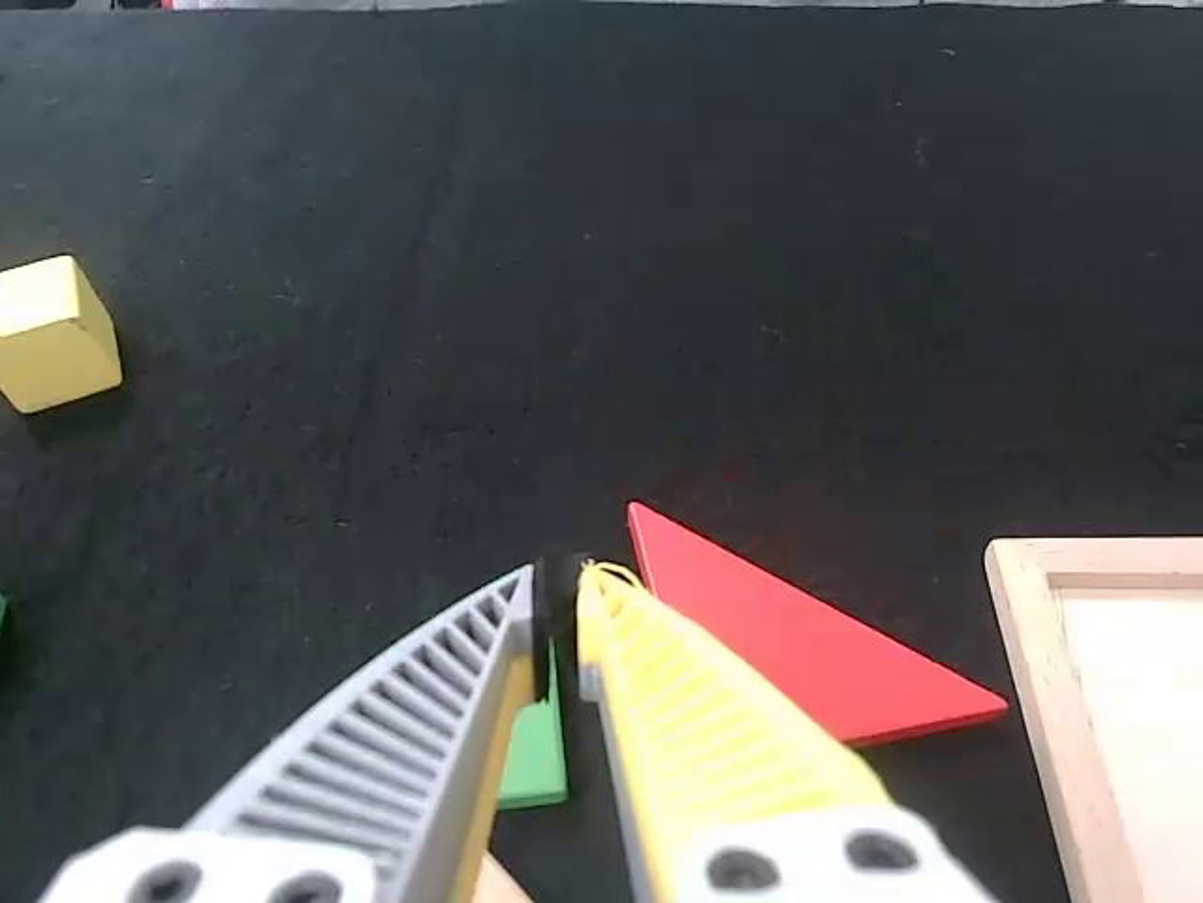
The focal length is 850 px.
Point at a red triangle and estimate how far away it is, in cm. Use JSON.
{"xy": [790, 633], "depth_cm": 18.5}
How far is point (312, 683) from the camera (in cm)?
19.0
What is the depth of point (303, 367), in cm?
24.6
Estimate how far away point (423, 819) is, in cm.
7.7
